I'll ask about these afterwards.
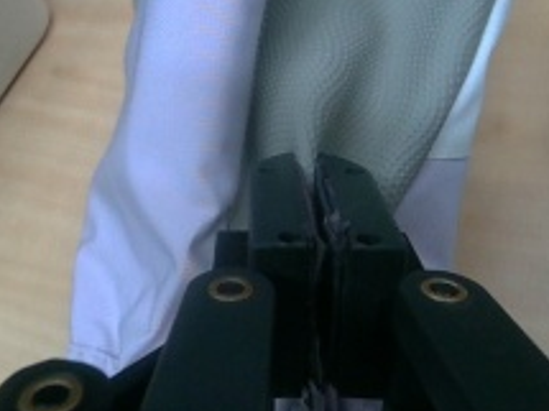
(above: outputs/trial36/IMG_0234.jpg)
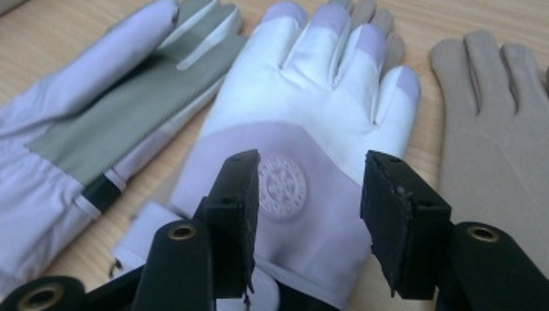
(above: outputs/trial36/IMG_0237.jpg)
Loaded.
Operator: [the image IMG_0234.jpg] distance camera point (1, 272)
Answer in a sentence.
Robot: It's 8.7 in away.
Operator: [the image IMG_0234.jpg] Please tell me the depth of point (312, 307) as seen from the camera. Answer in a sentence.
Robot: It's about 3.3 in away.
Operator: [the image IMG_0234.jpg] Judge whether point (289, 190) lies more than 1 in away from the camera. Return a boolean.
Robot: true
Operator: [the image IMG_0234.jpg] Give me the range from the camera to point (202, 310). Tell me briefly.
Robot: About 2.7 in.
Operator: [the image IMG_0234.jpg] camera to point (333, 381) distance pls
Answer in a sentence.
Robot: I'd say 3.2 in.
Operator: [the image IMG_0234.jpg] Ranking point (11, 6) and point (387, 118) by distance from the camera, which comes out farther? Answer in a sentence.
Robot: Point (11, 6) is the farther one.
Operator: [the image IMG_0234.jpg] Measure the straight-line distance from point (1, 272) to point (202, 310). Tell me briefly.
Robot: Estimated: 7.2 in.
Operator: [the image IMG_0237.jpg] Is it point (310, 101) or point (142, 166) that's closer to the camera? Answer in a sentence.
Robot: I'd say point (310, 101).
